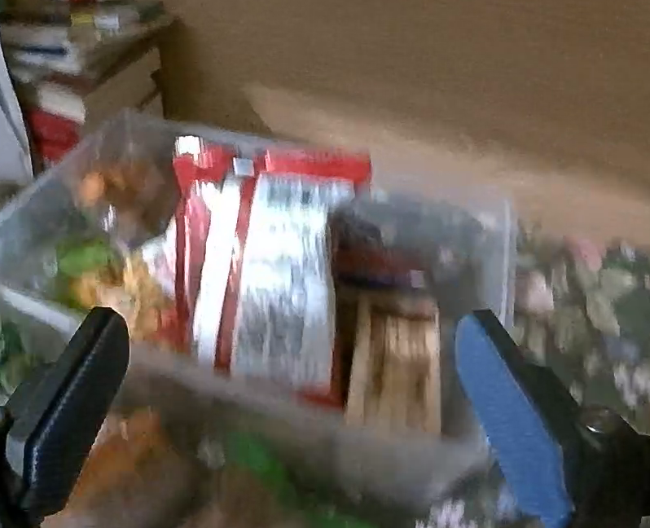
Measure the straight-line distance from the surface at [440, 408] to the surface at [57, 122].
It comes to 12.1 inches.

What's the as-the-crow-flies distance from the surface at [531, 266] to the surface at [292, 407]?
Estimated: 8.8 inches.

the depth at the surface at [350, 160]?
That's 8.4 inches.

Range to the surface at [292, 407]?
The surface at [292, 407] sits about 6.8 inches away.

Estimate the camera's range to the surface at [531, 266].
Maybe 12.9 inches.

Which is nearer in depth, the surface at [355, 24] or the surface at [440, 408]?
The surface at [440, 408], I think.

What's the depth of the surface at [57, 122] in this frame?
12.4 inches from the camera.

